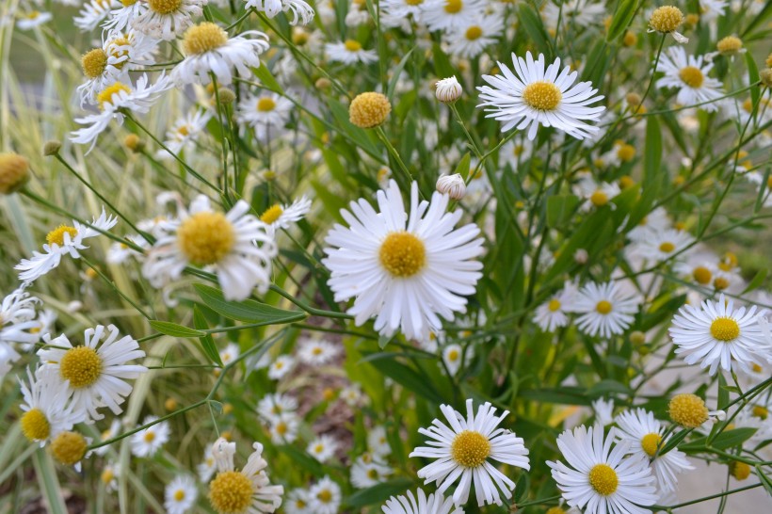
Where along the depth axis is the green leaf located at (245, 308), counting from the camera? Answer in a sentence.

The depth of the green leaf located at (245, 308) is 16.0 cm.

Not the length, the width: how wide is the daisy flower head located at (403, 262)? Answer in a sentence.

Edge to edge, the daisy flower head located at (403, 262) spans 2.4 cm.

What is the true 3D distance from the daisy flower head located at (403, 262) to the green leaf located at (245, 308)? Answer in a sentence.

Measured point to point, the daisy flower head located at (403, 262) and the green leaf located at (245, 308) are 4.2 cm apart.

